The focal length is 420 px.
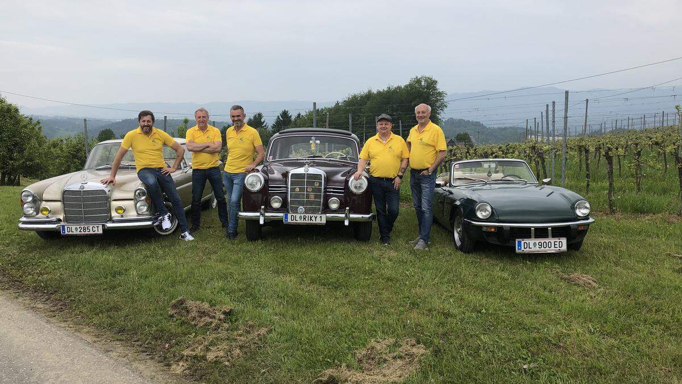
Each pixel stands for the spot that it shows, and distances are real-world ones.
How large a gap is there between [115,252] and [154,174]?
48.7 inches

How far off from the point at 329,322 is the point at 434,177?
10.6 ft

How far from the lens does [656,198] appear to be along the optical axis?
326 inches

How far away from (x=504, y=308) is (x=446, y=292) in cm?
60

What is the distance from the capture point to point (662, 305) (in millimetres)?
3746

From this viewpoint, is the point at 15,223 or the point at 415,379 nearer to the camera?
the point at 415,379

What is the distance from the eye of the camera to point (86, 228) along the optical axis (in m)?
5.62

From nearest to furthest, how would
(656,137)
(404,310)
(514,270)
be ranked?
(404,310) → (514,270) → (656,137)

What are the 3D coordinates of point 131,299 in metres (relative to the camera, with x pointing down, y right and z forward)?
(1.04, -2.04, 4.04)

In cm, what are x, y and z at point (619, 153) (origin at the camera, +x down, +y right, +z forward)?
(-94, 678, 1015)

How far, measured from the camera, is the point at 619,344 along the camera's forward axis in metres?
3.07

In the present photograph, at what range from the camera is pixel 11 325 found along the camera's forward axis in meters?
3.66

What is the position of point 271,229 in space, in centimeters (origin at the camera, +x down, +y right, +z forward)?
(63, -117, 701)

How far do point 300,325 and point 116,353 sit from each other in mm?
1388

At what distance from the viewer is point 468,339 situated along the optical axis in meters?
3.18

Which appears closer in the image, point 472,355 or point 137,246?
point 472,355

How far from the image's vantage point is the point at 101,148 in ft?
24.4

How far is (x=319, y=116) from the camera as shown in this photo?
6719cm

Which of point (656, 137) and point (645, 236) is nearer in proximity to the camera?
point (645, 236)

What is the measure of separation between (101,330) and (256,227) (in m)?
2.85

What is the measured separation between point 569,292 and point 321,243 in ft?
10.5

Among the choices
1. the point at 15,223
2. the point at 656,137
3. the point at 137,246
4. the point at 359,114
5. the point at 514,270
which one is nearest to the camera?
the point at 514,270

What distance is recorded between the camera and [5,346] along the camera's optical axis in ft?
10.7
